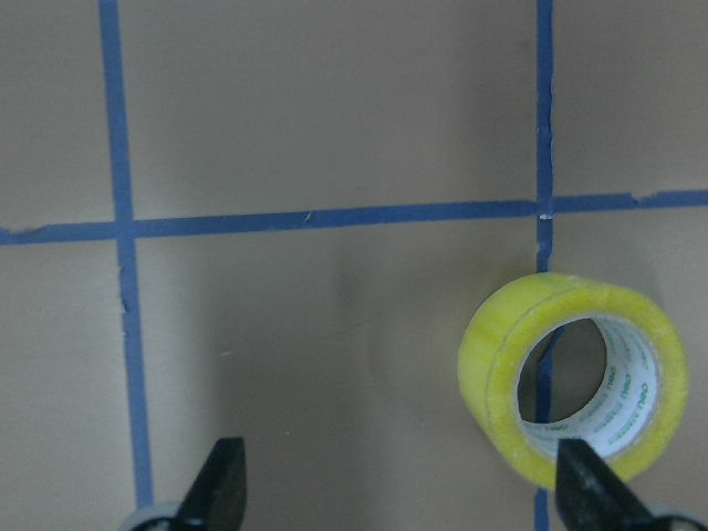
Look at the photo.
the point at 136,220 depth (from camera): 28.4 cm
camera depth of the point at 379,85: 28.8 cm
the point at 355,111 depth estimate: 28.8 cm
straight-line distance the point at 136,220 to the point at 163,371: 8.7 cm
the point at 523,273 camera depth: 30.8 cm
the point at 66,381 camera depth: 29.0 cm
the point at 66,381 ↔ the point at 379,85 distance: 24.3 cm
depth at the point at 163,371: 29.5 cm
